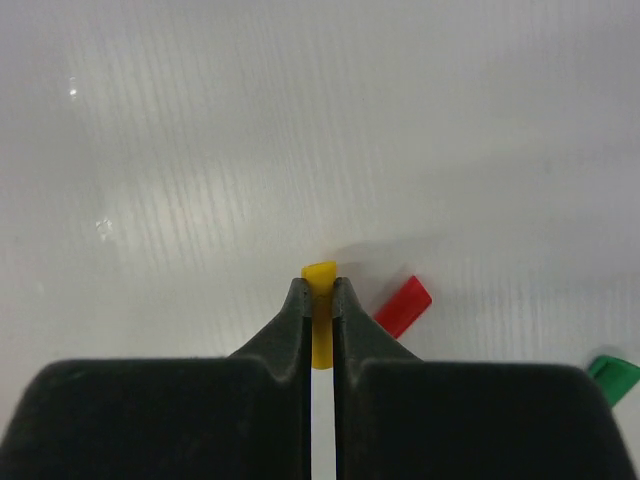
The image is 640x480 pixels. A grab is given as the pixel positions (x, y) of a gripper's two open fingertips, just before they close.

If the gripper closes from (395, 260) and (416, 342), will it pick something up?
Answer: No

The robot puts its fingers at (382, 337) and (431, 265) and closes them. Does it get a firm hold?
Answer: Yes

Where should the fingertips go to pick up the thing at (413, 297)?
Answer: [[373, 273], [439, 329]]

